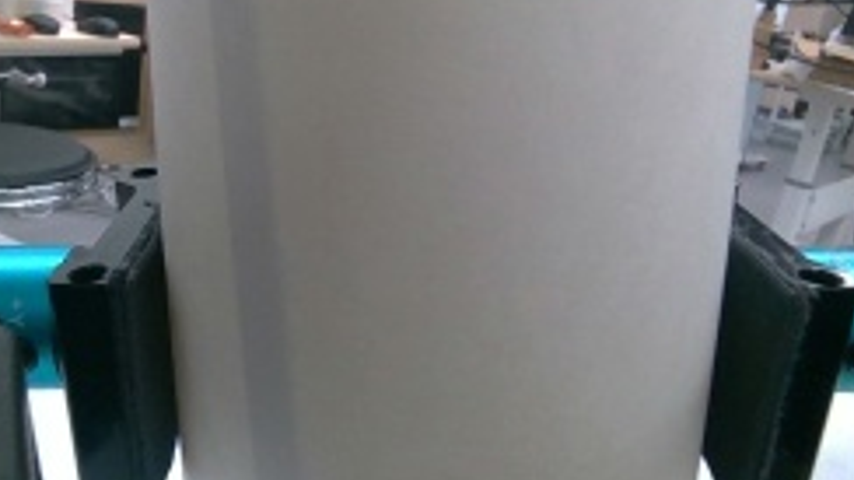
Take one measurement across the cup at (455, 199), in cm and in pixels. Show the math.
Physical span ≈ 5.7 cm
Edge pixels: (162, 199), (729, 199)
Span in pixels = 729 − 162 = 567 px
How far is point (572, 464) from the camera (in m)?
0.071
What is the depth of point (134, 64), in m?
2.795
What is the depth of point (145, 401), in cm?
7.8
